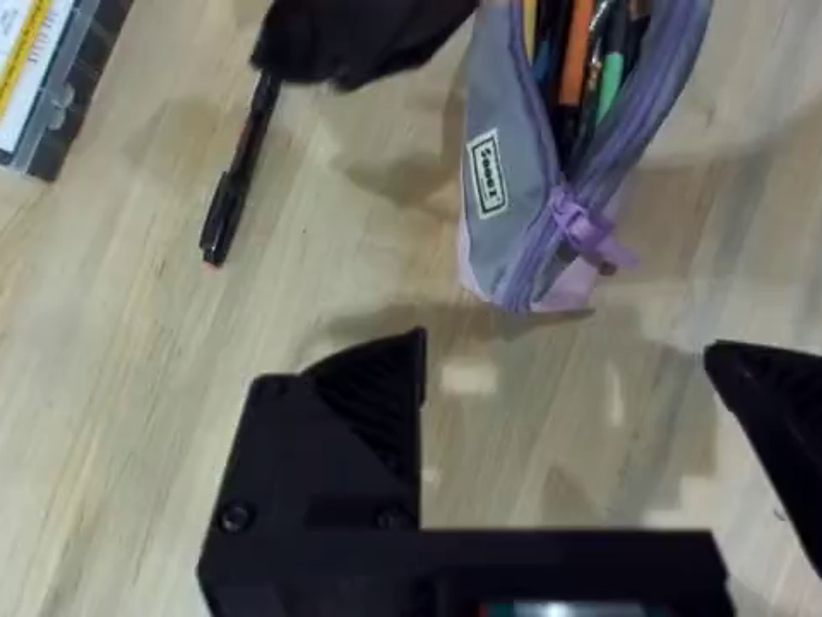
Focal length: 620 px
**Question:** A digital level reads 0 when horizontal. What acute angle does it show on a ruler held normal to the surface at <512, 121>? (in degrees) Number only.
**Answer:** 34

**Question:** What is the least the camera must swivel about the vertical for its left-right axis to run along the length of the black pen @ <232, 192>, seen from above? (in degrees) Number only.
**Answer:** 73

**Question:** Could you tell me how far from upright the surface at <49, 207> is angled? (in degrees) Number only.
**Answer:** 90

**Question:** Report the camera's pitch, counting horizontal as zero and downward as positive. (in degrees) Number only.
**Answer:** 82

